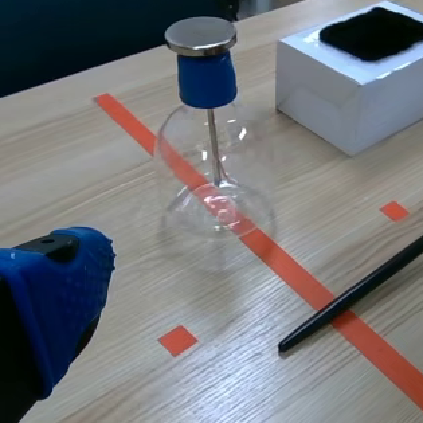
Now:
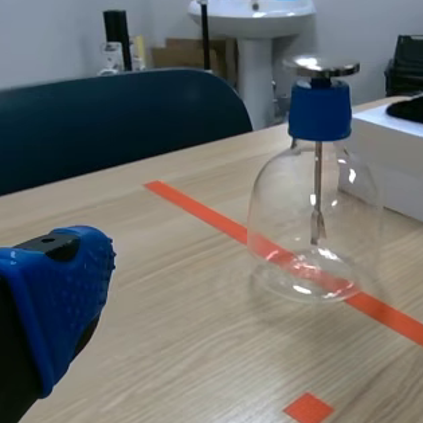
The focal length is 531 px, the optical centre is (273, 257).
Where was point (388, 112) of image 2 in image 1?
[321, 36]
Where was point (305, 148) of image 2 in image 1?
[195, 112]
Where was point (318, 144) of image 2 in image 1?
[207, 110]
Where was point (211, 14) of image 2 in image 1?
out of view
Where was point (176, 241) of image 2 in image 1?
[110, 167]
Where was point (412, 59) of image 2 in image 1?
out of view
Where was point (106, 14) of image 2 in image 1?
out of view
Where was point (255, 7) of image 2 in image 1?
out of view
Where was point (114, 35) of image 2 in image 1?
out of view
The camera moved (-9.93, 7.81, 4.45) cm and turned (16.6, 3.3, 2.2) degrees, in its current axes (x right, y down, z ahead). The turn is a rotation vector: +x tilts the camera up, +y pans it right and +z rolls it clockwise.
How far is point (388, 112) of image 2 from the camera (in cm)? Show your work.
Match in image 1: (321, 36)
Lens distortion: small
With the camera's turn undone = (321, 36) rotated by (-16.6, -3.3, -2.2) degrees = (283, 201)
Shift in x = 283 − 388 = -105 px
Pixels from centre = 283 − 273 = 10 px
Depth = (focal length × move right − pixels from centre × move ahead) / shift = (531 × (-9.93) − 10 × 4.45) / (-105) = (-5272.83 − 44.5) / (-105) = -5317.33 / (-105) = 50.6 cm
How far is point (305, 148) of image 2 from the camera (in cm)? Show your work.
Match in image 1: (195, 112)
Lens distortion: small
With the camera's turn undone = (195, 112) rotated by (-16.6, -3.3, -2.2) degrees = (164, 272)
Shift in x = 164 − 305 = -141 px
Pixels from centre = 164 − 273 = -109 px
Depth = (focal length × move right − pixels from centre × move ahead) / shift = (531 × (-9.93) − (-109) × 4.45) / (-141) = (-5272.83 − (-485.05)) / (-141) = -4787.78 / (-141) = 34.0 cm
